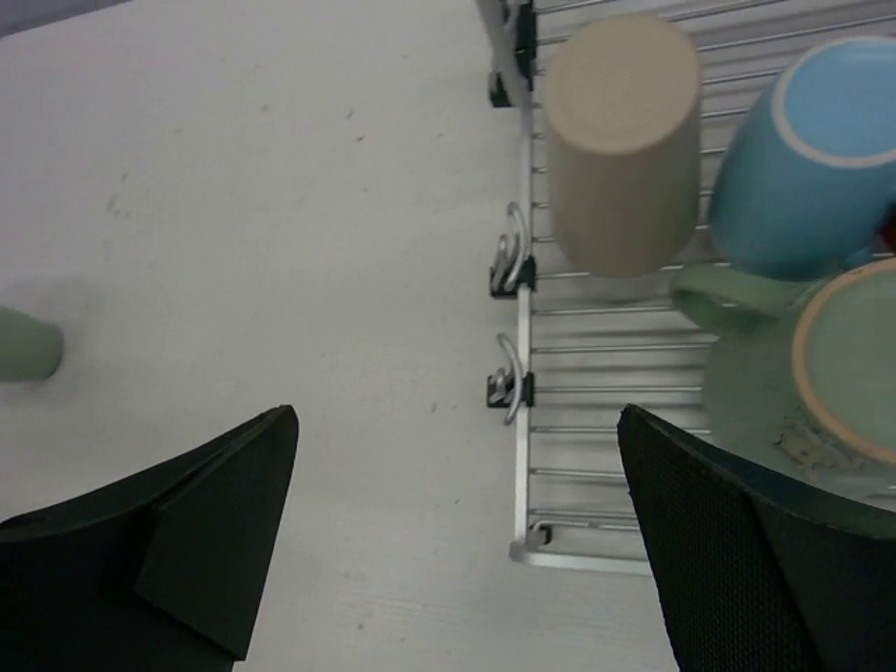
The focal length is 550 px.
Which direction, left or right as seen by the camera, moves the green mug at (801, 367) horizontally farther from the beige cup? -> right
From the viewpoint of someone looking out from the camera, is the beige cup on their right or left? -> right
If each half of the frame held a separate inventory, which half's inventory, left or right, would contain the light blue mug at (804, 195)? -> right
